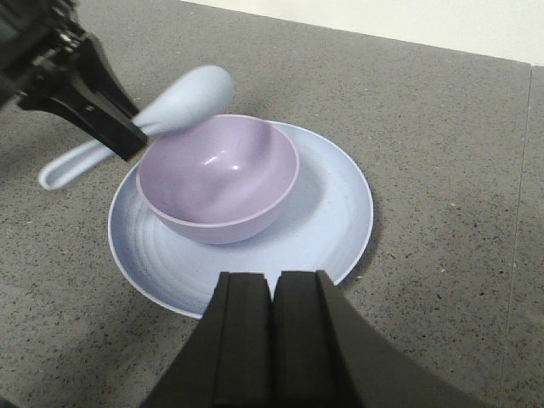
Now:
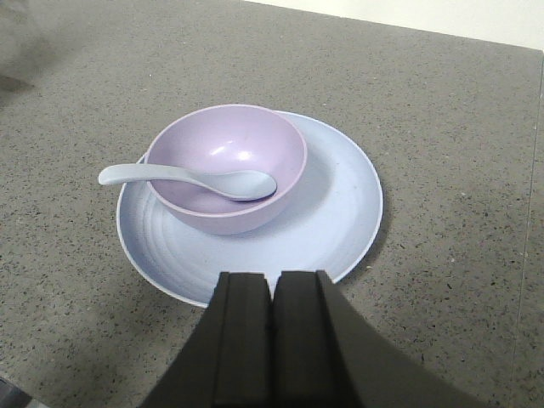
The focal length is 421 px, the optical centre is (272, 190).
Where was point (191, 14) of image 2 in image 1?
[185, 24]
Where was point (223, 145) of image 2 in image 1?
[216, 155]
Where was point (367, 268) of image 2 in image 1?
[358, 278]
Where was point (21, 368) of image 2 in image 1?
[9, 379]
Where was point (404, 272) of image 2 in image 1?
[394, 282]
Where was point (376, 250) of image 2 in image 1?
[366, 260]
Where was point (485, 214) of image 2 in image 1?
[474, 225]
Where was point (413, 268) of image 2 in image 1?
[403, 278]
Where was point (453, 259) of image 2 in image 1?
[443, 269]
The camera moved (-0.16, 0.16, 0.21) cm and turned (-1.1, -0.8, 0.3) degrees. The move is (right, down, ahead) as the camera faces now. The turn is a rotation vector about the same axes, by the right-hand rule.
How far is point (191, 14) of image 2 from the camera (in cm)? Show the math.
Same point in image 1: (185, 24)
Lens distortion: small
Without the rotation = (185, 24) rotated by (1.1, 0.8, -0.3) degrees = (190, 16)
Parallax in y = 16 - 14 = 2 px, too small to triangulate
Estimated depth ~ 66.0 cm
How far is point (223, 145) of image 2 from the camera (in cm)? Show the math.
Same point in image 1: (216, 155)
Lens distortion: small
Without the rotation = (216, 155) rotated by (1.1, 0.8, -0.3) degrees = (222, 147)
Parallax in y = 147 - 145 = 2 px, too small to triangulate
Estimated depth ~ 40.3 cm
